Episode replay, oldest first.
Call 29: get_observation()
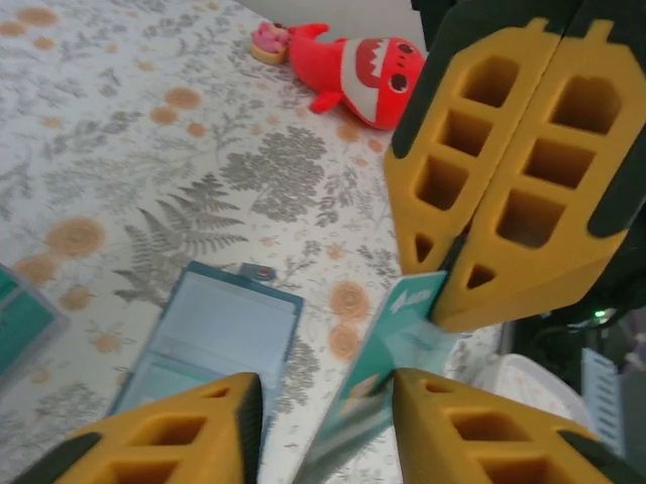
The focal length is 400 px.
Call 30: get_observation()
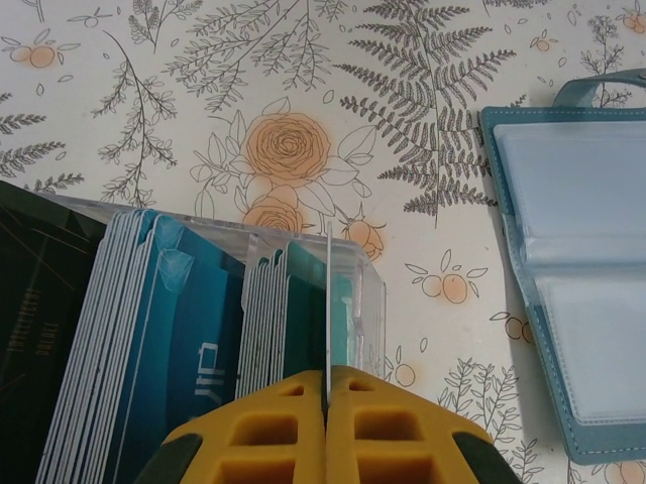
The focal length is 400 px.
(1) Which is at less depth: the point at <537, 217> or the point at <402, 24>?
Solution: The point at <537, 217>
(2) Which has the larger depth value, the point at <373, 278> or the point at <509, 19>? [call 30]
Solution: The point at <509, 19>
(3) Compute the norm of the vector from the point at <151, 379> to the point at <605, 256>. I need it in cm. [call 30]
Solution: 18.7 cm
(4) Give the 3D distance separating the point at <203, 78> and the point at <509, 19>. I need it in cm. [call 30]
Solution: 17.7 cm
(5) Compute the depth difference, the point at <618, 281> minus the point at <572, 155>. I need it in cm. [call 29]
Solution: 25.1 cm
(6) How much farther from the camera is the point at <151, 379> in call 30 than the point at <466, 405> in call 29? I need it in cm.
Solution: 2.1 cm
